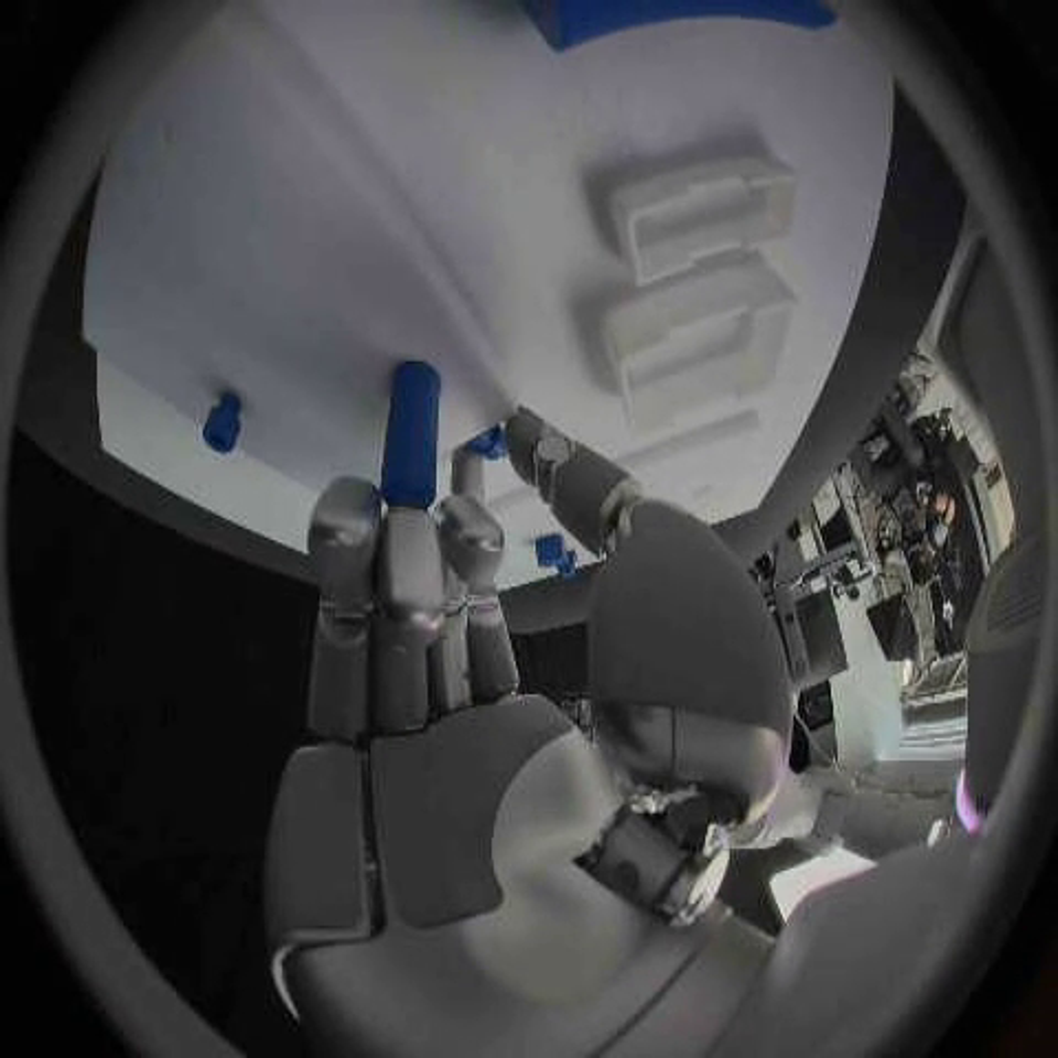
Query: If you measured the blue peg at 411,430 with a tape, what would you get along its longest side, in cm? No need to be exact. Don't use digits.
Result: Four centimetres
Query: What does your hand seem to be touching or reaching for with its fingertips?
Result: Small blue objects
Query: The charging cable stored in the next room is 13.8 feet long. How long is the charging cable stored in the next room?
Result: 13.8 feet
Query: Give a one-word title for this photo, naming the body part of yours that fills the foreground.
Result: Hand
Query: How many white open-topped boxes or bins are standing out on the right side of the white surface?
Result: Two
